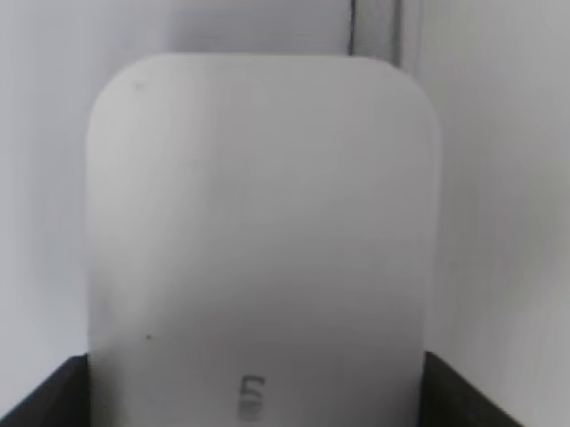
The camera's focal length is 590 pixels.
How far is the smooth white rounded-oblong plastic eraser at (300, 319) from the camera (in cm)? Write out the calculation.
True size ≈ 5.8 cm
Edge pixels: (91, 319), (422, 319)
Size in the image = 422 - 91 = 331 px
Depth = focal length · true size / size in the image = 590 · 5.8 / 331 = 10.3 cm
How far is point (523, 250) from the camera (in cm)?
17.1
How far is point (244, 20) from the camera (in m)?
0.161
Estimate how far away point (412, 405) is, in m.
0.107
